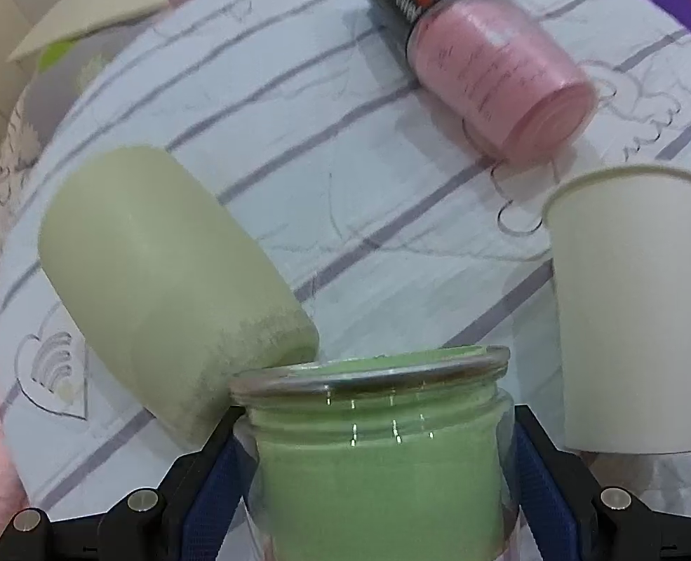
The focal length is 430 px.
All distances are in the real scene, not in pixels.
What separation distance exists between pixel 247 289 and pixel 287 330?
0.058 feet

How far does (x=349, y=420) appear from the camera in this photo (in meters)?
0.075

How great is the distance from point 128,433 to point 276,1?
12.35 inches

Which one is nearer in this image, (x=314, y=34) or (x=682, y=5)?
(x=314, y=34)

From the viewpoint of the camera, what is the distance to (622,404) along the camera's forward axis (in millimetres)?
100

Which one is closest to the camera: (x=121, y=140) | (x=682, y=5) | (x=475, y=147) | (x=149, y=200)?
(x=149, y=200)

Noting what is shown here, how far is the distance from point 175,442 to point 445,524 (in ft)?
0.442

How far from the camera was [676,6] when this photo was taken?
44.1 cm

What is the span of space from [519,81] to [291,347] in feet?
0.442

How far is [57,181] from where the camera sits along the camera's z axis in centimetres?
24.8

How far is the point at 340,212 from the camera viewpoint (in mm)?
198

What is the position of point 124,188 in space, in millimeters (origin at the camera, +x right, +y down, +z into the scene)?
(-78, -33, 136)

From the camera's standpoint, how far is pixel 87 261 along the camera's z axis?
0.129 m

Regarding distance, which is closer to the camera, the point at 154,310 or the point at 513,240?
the point at 154,310

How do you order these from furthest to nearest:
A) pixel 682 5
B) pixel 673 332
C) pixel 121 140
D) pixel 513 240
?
pixel 682 5
pixel 121 140
pixel 513 240
pixel 673 332

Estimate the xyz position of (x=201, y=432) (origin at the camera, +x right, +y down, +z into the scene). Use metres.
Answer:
(-0.044, 0.046, 0.122)

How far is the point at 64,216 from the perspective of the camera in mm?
133

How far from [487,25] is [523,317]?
128 millimetres

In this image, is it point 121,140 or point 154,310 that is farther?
point 121,140

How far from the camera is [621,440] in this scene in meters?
0.098

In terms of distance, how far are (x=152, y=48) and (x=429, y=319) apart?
0.310 metres

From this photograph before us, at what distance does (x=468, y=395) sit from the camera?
79 millimetres

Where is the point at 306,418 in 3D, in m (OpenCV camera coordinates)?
(-0.007, 0.026, 0.078)
